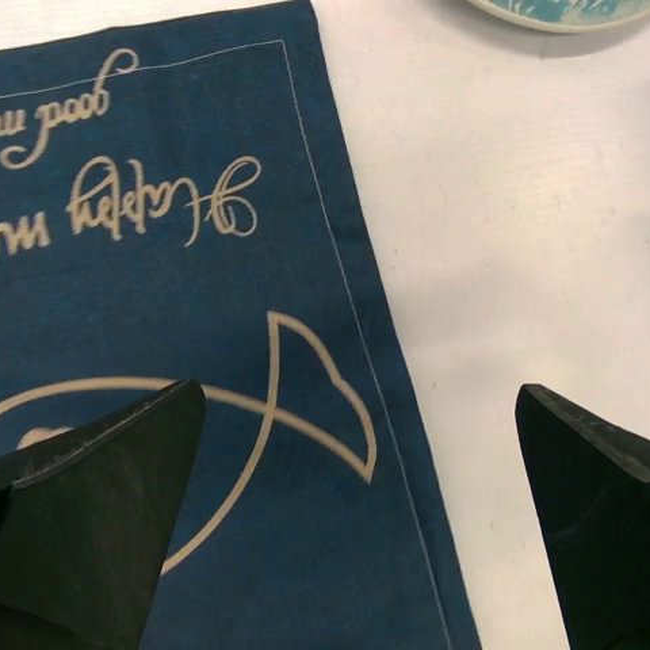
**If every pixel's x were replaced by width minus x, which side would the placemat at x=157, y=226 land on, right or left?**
right

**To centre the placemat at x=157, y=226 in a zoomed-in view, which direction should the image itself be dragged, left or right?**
right

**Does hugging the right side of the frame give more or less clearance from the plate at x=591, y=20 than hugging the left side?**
less

